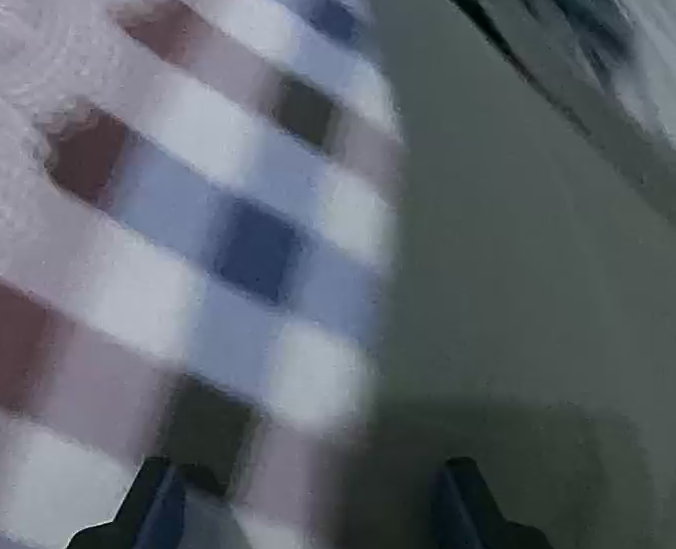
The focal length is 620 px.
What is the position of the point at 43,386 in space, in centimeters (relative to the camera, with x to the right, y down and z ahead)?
(-5.4, 2.0, 10.3)

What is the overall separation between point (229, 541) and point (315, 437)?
0.03 meters

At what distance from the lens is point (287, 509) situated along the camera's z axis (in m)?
0.12

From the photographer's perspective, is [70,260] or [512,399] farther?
[512,399]

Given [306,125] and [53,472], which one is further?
[306,125]

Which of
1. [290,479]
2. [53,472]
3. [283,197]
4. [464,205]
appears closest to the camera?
[53,472]

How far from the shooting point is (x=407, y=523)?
0.13 metres

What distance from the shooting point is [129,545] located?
0.08 meters

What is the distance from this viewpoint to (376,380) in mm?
141

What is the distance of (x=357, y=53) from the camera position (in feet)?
0.60

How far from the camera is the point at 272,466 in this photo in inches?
4.75

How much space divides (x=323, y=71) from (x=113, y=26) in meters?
0.06

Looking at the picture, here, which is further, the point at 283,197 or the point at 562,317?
the point at 562,317

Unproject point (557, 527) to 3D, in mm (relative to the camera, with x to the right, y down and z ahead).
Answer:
(61, 68, 151)

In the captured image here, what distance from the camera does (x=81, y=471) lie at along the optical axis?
0.10 metres

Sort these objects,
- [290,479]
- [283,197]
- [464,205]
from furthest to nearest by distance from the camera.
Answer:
1. [464,205]
2. [283,197]
3. [290,479]

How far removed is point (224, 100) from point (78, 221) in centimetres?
5.1

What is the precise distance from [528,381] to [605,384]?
3.5cm

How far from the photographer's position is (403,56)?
19.3 centimetres

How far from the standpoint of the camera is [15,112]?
0.371ft

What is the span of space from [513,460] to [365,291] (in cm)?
5.9

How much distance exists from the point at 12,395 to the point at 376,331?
8.3 cm

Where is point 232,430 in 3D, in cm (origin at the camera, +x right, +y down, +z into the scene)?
(-2.1, 3.1, 11.9)
